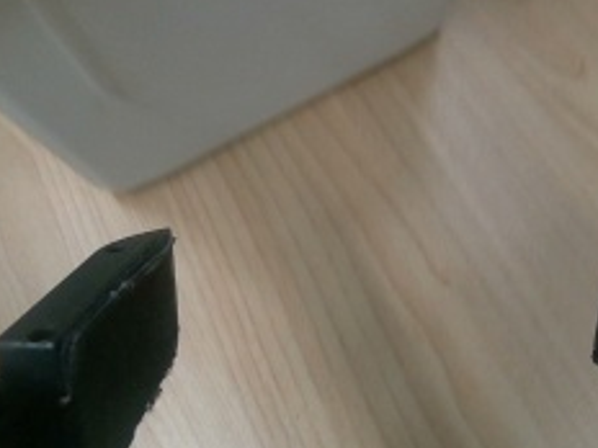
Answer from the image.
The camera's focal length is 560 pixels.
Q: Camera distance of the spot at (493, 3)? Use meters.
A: about 0.236 meters
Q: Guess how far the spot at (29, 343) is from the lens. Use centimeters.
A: about 6.3 centimeters
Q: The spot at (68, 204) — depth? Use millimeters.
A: about 225 millimeters
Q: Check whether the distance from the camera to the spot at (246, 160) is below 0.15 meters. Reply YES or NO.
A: NO
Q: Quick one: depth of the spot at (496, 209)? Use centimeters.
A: about 20.7 centimeters
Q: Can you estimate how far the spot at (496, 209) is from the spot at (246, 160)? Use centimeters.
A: about 9.8 centimeters
